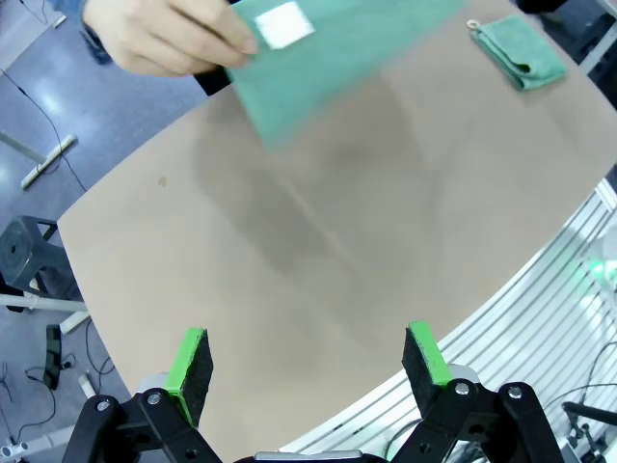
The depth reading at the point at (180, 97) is 66.3 inches.
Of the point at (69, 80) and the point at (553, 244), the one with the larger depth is the point at (69, 80).
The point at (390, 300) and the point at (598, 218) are 24.3 inches apart.
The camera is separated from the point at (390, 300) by 20.6 inches.
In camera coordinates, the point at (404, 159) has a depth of 22.5 inches.
